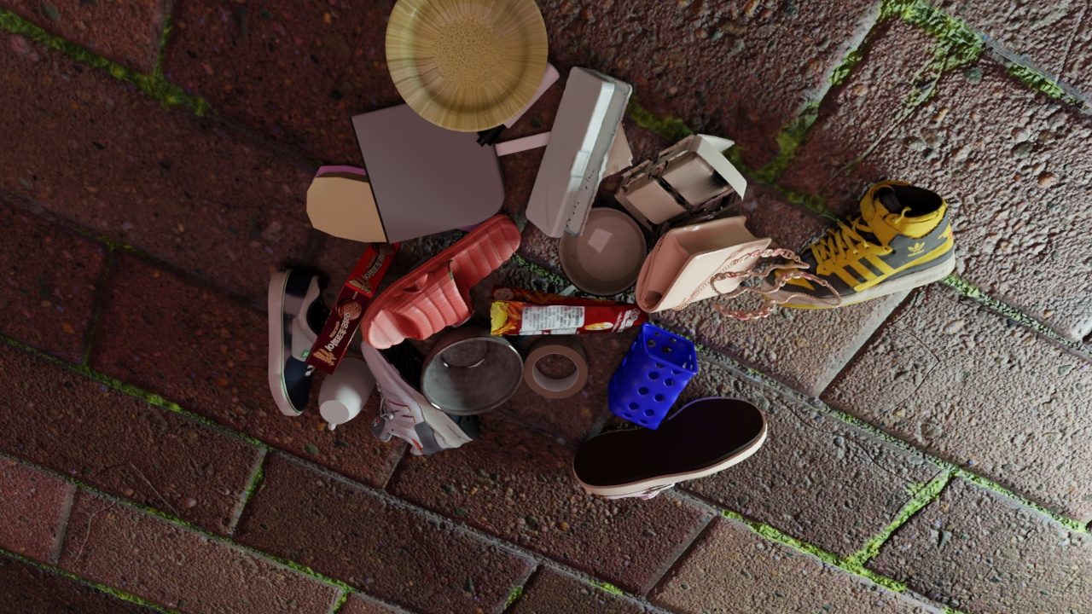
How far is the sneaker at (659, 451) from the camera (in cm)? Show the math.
Edge pixels: (579, 483), (764, 416)
Physical span across the view ≈ 29.6 cm
Apparent span = √((764 - 579)² + (483 - 416)²) = 197 px
Focal length ≈ 780 px
Distance = focal length × physical span / apparent span = 780 × 29.6 / 197 = 117.2 cm
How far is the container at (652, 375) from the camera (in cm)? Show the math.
Edge pixels: (676, 334), (626, 420)
Physical span across the view ≈ 14.0 cm
Apparent span = √((676 - 626)² + (420 - 334)²) = 99 px
Distance = focal length × physical span / apparent span = 780 × 14.0 / 99 = 110.3 cm
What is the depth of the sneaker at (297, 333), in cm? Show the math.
Edge pixels: (297, 268), (297, 415)
Physical span across the view ≈ 21.2 cm
Apparent span = 415 - 268 = 147 px
Distance = focal length × physical span / apparent span = 780 × 21.2 / 147 = 112.5 cm
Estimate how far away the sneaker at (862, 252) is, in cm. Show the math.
Edge pixels: (767, 295), (953, 246)
Physical span across the view ≈ 23.9 cm
Apparent span = √((953 - 767)² + (295 - 246)²) = 192 px
Distance = focal length × physical span / apparent span = 780 × 23.9 / 192 = 97.1 cm
